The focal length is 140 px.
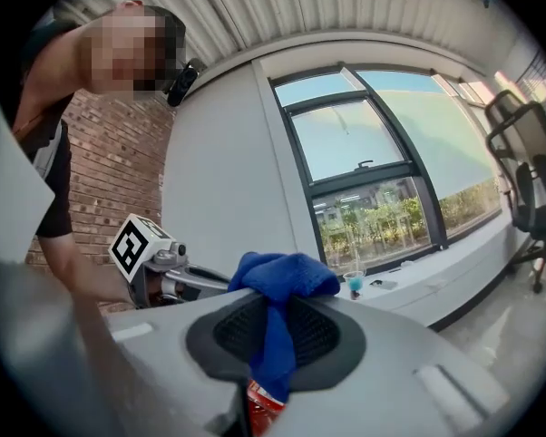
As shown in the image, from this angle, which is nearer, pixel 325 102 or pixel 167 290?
pixel 167 290

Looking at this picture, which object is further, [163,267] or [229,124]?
[229,124]

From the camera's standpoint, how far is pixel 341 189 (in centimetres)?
89.9

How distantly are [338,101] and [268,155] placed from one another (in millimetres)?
982

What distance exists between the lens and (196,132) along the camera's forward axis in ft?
3.34

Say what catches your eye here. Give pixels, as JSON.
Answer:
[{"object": "blue cloth", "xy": [283, 273]}]

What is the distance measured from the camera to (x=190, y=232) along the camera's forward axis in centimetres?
86.5

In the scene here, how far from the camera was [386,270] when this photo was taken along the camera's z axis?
698 millimetres

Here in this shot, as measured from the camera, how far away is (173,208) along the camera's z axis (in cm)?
95.4

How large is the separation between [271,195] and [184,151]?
94.5 cm

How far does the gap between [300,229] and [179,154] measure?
4.054ft

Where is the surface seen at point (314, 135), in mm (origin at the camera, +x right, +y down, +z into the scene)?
(338, -695, 1010)

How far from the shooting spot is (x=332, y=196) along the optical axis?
0.96 m

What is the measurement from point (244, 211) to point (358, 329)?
2.455ft

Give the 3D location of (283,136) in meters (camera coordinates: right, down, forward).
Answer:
(0.058, -0.486, 0.736)

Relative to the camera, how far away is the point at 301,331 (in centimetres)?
7.9

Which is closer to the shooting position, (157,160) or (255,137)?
(255,137)

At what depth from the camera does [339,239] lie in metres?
0.91
